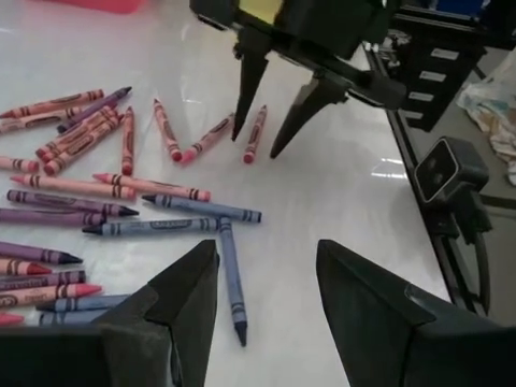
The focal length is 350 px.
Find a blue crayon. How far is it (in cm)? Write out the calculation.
Pixel: (216, 210)
Edges: (142, 196), (260, 218)
Span in the image = √((260 − 142)² + (218 − 196)²) = 120 px
Actual span ≈ 9.4 cm
Depth = focal length × actual span / span in the image = 350 × 9.4 / 120 = 27.4 cm
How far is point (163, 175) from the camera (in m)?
0.30
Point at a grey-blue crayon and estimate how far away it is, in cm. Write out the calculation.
Pixel: (200, 225)
Edges: (83, 230), (219, 224)
Span in the image = √((219 − 83)² + (230 − 224)²) = 136 px
Actual span ≈ 9.6 cm
Depth = focal length × actual span / span in the image = 350 × 9.6 / 136 = 24.7 cm
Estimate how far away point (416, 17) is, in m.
0.64
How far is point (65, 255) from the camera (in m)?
0.22
